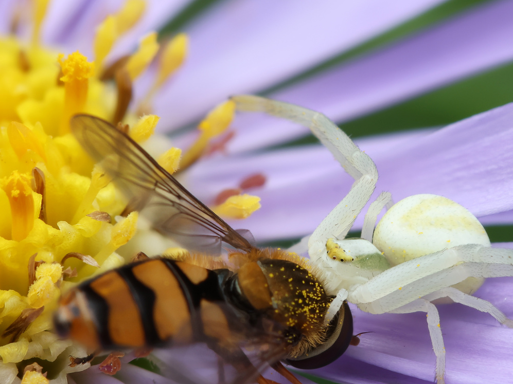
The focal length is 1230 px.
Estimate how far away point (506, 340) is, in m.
0.047
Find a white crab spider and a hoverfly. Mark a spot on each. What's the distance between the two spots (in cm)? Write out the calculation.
White crab spider: at (400, 243), depth ≈ 4.8 cm
Hoverfly: at (201, 287), depth ≈ 4.2 cm
Gap across the image ≈ 0.7 cm
Depth gap = 4.8 - 4.2 = 0.6 cm
Distance = √(gap across the image² + depth gap²) = √(0.7² + 0.6²) = 0.9 cm
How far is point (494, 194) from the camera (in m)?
0.052
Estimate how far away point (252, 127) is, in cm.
6.3
